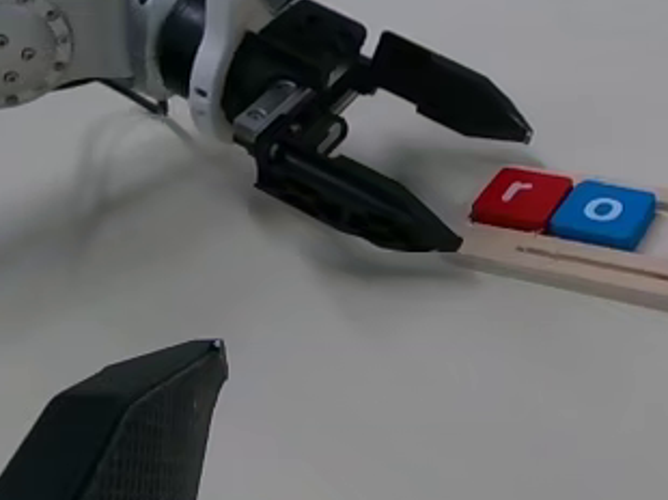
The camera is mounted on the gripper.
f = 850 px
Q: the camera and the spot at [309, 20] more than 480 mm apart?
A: no
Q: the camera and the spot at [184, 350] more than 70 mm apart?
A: yes
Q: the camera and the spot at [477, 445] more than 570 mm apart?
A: no
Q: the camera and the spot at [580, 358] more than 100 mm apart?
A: yes
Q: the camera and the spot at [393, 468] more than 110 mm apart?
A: yes
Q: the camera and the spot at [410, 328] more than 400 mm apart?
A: no
